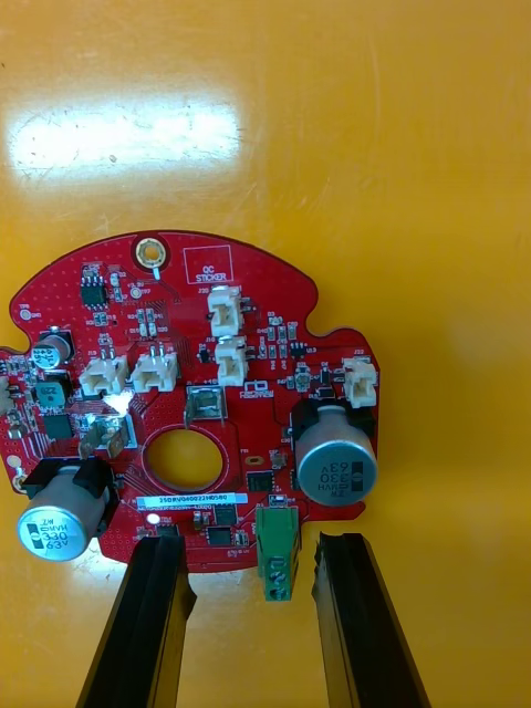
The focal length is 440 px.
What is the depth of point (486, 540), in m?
0.113
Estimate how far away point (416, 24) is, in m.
0.089
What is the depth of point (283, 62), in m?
0.091
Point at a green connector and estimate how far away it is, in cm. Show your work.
Pixel: (277, 551)
Edges: (278, 506), (278, 601)
Size in pixels = 601 - 506 = 95 px
Real size ≈ 2.1 cm
Distance from the camera = focal length · real size / size in pixels = 440 · 2.1 / 95 = 9.7 cm
